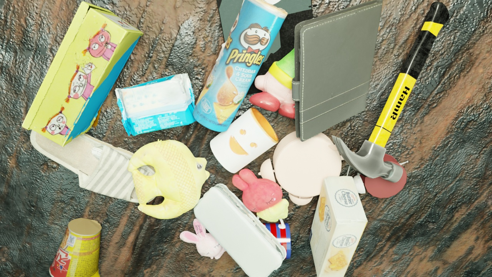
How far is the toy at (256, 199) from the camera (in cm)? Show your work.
Edge pixels: (233, 175), (287, 216)
Physical size: about 13.3 cm
Size in the image = sqrt((287 - 233)^2 + (216 - 175)^2) = 68 px
Focal length: about 350 px
Distance from the camera = focal length * physical size / size in the image = 350 * 13.3 / 68 = 68.5 cm
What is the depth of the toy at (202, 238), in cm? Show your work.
Edge pixels: (193, 221), (224, 252)
Physical size: about 9.8 cm
Size in the image = sqrt((224 - 193)^2 + (252 - 221)^2) = 44 px
Distance from the camera = focal length * physical size / size in the image = 350 * 9.8 / 44 = 78.0 cm
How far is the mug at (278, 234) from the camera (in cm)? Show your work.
Edge pixels: (267, 223), (289, 258)
Physical size: about 9.0 cm
Size in the image = sqrt((289 - 267)^2 + (258 - 223)^2) = 41 px
Distance from the camera = focal length * physical size / size in the image = 350 * 9.0 / 41 = 76.8 cm
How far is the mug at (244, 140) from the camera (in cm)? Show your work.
Edge pixels: (216, 159), (268, 122)
Physical size: about 12.2 cm
Size in the image = sqrt((268 - 216)^2 + (159 - 122)^2) = 64 px
Distance from the camera = focal length * physical size / size in the image = 350 * 12.2 / 64 = 66.7 cm
